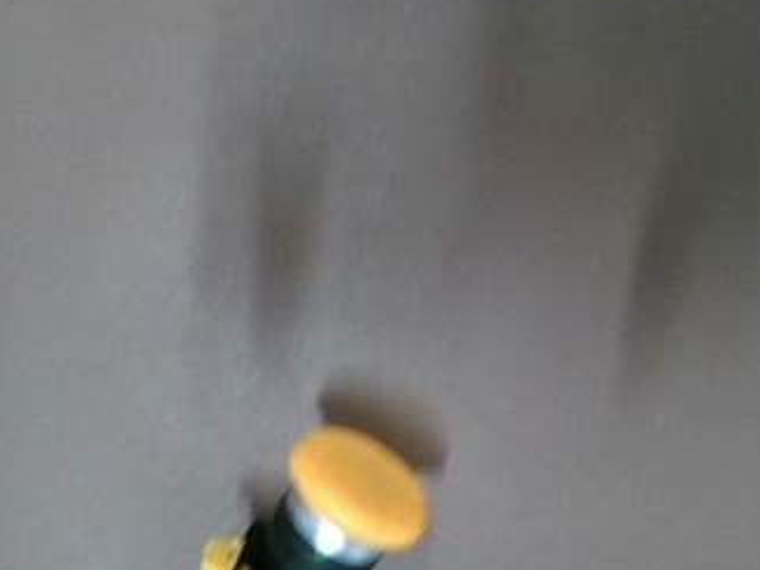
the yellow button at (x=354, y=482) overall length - 0.037 m
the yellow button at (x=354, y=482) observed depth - 0.217 m
